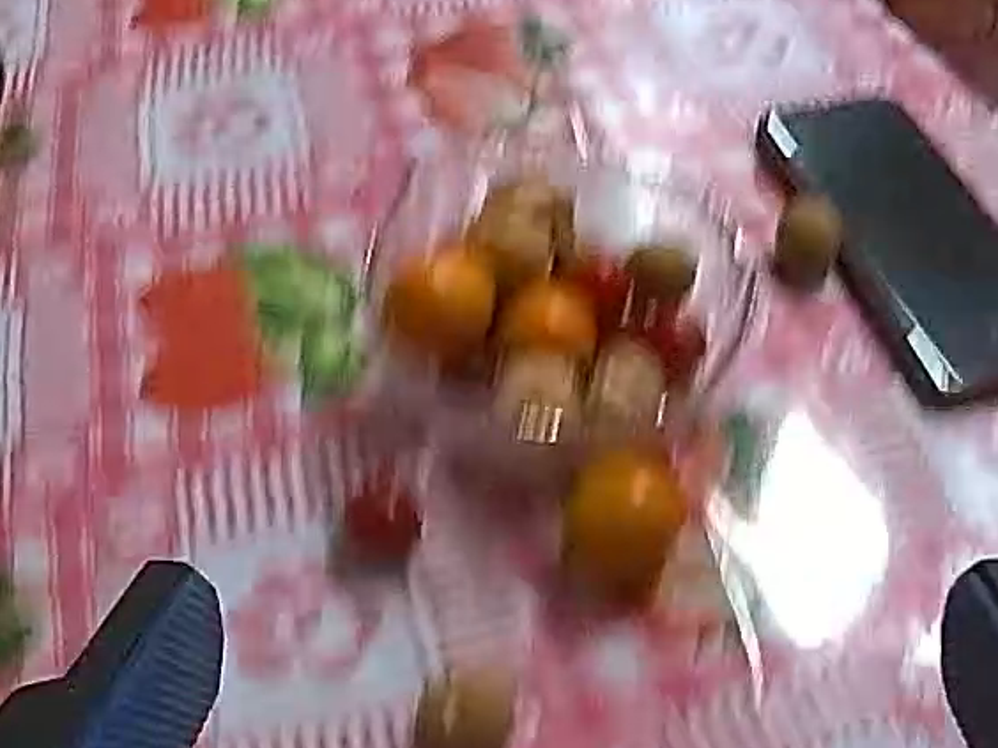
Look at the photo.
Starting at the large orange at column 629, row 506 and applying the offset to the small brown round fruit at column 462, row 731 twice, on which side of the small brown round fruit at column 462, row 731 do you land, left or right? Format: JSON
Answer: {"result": "left"}
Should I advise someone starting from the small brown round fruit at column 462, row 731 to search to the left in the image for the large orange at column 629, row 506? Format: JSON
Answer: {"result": "no"}
